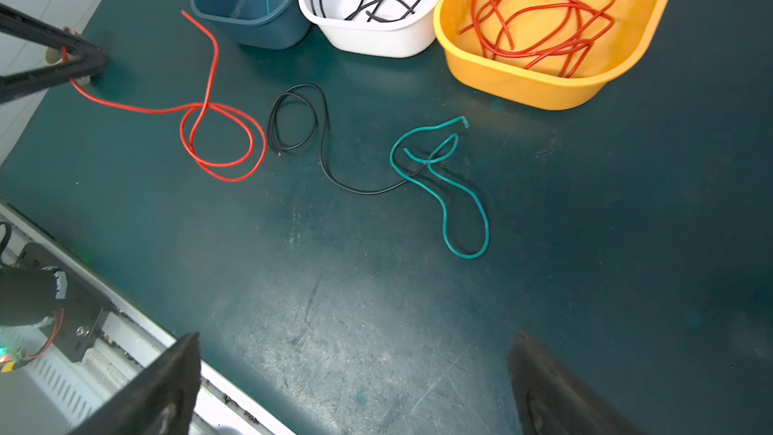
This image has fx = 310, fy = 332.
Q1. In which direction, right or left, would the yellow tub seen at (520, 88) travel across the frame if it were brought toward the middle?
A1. left

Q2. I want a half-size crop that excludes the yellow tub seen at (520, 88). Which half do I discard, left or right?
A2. right

